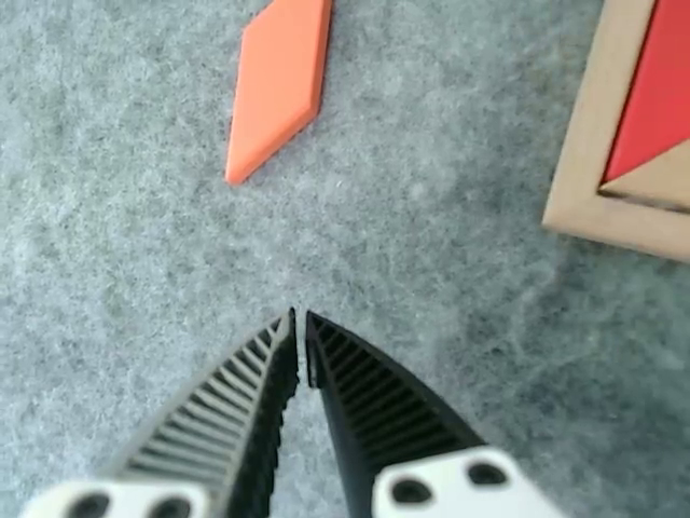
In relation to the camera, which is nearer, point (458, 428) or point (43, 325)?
point (458, 428)

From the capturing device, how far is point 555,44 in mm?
136

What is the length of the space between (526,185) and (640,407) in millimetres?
66

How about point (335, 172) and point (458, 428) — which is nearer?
point (458, 428)

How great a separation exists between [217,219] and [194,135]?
0.031 metres

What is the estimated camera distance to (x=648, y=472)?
0.126 metres

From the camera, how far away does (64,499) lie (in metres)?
0.071

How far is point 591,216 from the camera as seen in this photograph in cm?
12.9

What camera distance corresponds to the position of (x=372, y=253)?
14.8cm

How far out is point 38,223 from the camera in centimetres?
18.3

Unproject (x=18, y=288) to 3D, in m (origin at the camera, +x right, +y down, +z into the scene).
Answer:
(-0.122, 0.010, 0.184)

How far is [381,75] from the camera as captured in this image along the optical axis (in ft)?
0.490

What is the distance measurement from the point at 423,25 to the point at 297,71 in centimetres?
4.0

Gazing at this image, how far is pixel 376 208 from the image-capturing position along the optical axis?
14.8 centimetres

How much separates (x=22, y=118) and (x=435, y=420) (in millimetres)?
191

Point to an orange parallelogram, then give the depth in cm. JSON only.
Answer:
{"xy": [278, 87], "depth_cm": 14.9}

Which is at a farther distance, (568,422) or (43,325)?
(43,325)

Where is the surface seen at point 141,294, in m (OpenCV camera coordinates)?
(-0.070, 0.011, 0.169)
